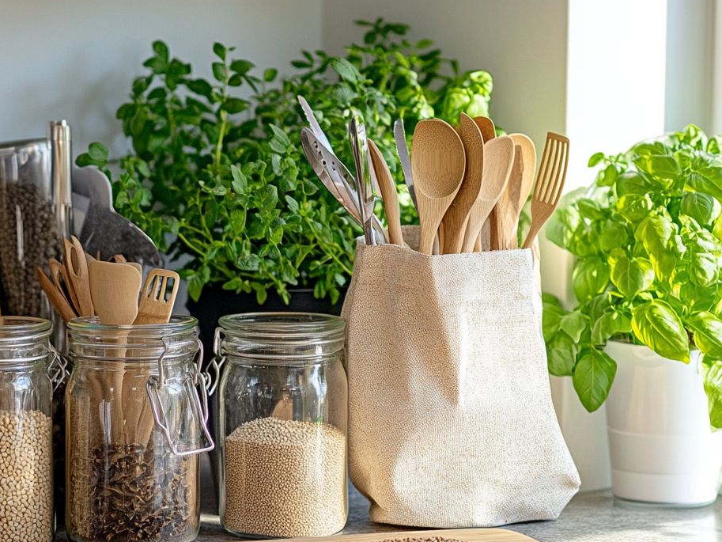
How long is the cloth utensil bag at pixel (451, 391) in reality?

0.8 feet.

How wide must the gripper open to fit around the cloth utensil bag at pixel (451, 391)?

0.5 feet.

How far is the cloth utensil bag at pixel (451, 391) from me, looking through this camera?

4.5 feet.

